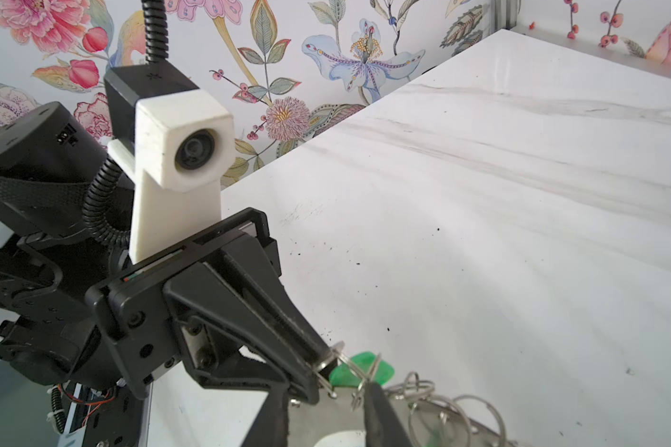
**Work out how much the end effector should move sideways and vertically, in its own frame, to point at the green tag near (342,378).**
right: 1.0 centimetres, down: 2.8 centimetres

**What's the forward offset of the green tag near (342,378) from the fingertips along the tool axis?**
3.0 centimetres

